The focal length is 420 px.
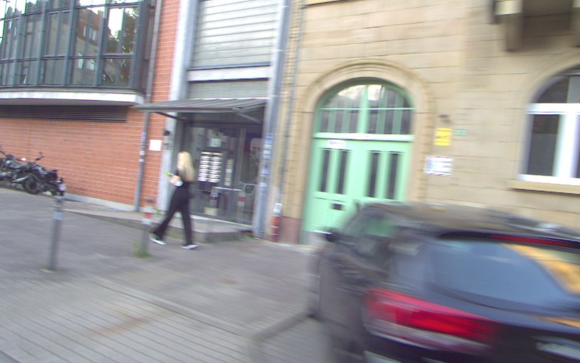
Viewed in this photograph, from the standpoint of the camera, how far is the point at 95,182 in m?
13.4

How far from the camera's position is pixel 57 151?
1463cm

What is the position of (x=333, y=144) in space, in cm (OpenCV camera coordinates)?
(98, -80, 962)

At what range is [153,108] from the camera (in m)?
10.2

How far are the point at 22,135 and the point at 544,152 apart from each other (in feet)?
55.3

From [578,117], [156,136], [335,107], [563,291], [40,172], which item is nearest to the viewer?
[563,291]

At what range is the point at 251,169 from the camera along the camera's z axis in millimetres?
13076

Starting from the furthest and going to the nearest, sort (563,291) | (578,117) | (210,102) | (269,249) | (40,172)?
1. (40,172)
2. (210,102)
3. (269,249)
4. (578,117)
5. (563,291)

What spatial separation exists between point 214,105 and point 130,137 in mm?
4496

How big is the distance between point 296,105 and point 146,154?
5077 millimetres

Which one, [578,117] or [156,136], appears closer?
[578,117]

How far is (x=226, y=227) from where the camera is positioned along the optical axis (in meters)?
9.96

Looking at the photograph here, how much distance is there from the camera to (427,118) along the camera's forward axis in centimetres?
838

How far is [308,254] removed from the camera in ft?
28.1

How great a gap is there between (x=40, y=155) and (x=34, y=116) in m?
1.54

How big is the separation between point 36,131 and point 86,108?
9.54 feet

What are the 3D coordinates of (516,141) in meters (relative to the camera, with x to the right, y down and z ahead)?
(3.81, -0.65, 7.24)

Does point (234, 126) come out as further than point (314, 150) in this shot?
Yes

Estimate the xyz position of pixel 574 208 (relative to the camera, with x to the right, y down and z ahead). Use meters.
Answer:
(4.45, 0.40, 6.73)

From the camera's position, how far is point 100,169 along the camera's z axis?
1337 centimetres

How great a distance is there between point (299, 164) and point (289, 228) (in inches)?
56.9

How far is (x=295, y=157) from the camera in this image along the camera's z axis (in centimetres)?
976

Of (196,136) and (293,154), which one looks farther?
(196,136)
